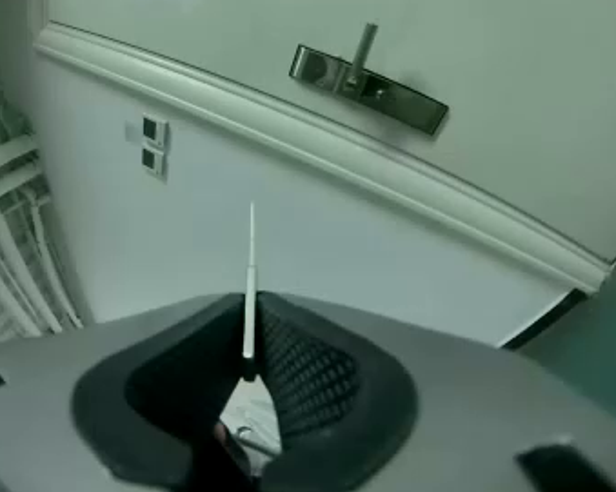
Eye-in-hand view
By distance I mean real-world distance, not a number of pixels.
Query: How far does the point at (351,244) sit from the point at (80,311)? Round it.
Result: Roughly 252 cm.
Query: Let me know the depth of the point at (306,271). Round it.
Result: Roughly 87 cm.
Query: What's the distance from my viewpoint to the point at (144,98)? Round it.
Result: Roughly 58 cm.
Query: The point at (451,48) or the point at (29,331), which one's closer?
Result: The point at (451,48).
